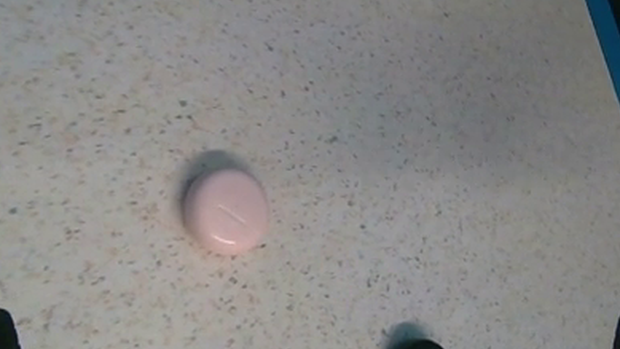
Tell me the width of the pink case at pixel (225, 211) in the real world. In inches, please. Reply in plain English. Edge to edge, the pink case at pixel (225, 211) spans 1.8 in.
distance from camera to the pink case at pixel (225, 211) (inches)? Reply in plain English. In camera coordinates, the pink case at pixel (225, 211) has a depth of 13.3 in.
